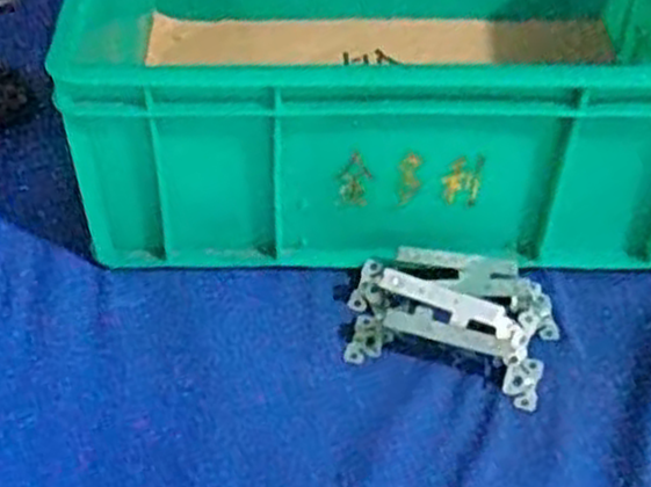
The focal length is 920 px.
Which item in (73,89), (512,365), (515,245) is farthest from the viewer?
(515,245)

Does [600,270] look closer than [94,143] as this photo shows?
No

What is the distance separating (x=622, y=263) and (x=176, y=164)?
0.901 feet

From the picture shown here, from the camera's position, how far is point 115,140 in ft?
1.608

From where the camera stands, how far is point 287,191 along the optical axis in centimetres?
53.4

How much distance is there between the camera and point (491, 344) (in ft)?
1.659

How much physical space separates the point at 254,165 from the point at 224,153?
0.019 m

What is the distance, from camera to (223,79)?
469mm

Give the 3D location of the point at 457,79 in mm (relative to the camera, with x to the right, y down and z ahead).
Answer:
(67, -84, 477)

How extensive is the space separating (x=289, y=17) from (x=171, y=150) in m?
0.287

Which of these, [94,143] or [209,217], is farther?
[209,217]

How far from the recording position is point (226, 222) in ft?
1.803

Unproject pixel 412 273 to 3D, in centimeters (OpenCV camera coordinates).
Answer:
(5.0, 1.7, 53.3)

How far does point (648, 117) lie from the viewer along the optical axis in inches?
19.71

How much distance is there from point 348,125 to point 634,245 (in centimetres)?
19.5

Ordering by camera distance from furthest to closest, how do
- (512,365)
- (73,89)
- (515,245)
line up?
1. (515,245)
2. (512,365)
3. (73,89)

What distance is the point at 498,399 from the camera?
50.5 centimetres

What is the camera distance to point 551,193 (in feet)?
1.769

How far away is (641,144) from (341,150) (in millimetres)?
163

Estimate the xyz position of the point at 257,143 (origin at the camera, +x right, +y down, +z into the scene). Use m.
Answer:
(-0.038, -0.055, 0.502)

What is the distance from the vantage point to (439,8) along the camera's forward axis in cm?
76.3

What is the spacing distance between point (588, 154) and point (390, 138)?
110mm
